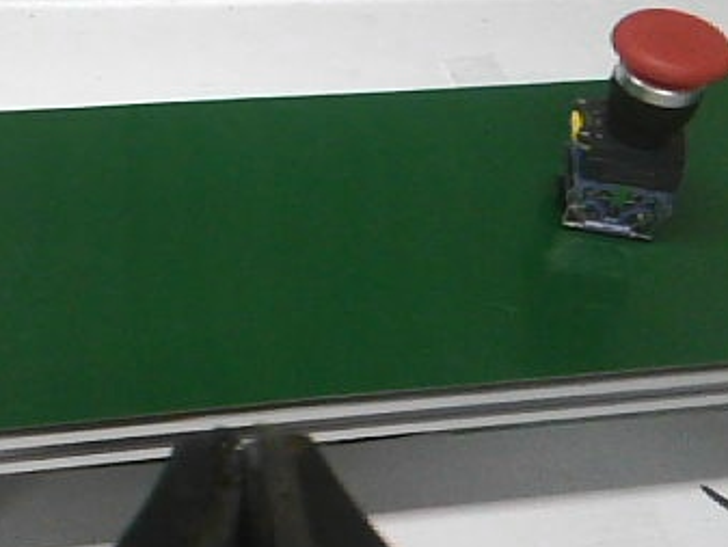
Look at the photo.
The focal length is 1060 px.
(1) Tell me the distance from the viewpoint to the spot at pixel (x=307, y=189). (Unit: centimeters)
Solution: Approximately 39.8cm.
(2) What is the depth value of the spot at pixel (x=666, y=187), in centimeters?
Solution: Looks like 38.6cm.
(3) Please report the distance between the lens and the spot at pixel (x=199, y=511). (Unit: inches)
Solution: About 3.6in from the camera.
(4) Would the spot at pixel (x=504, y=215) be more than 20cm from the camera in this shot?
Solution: yes
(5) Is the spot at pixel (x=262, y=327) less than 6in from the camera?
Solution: no
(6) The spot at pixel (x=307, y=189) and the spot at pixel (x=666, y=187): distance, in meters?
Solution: Approximately 0.125m.
